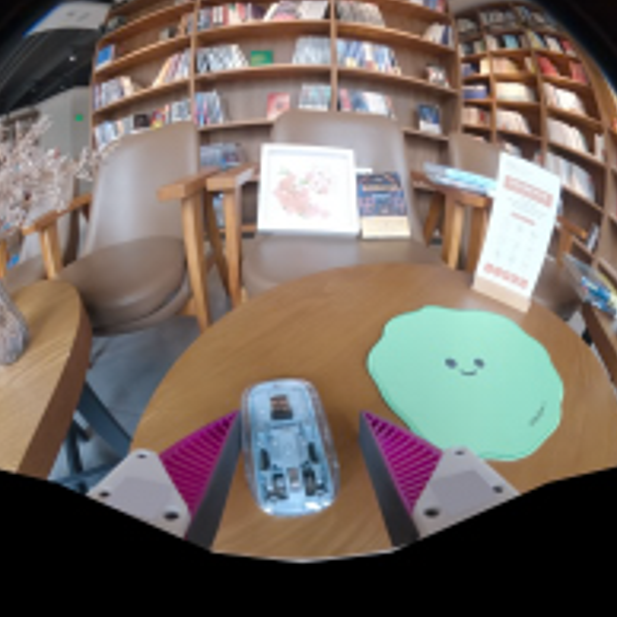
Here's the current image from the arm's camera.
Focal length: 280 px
### Give me the depth of the spot at pixel <294, 357>. Reply in plain English.
The camera is 262mm from the spot at pixel <294, 357>.

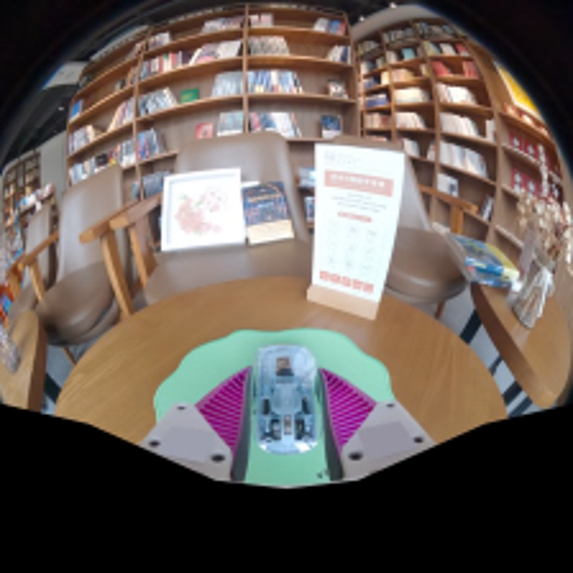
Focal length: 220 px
### Give me the depth of the spot at pixel <292, 459>. Reply in plain English.
The camera is 148mm from the spot at pixel <292, 459>.

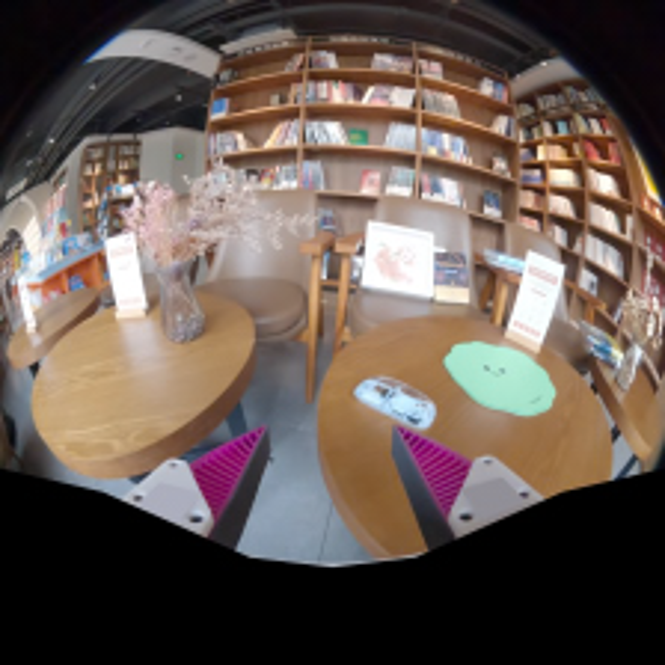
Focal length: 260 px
### Give me the depth of the spot at pixel <360, 503>. Reply in plain English.
The camera is 224mm from the spot at pixel <360, 503>.

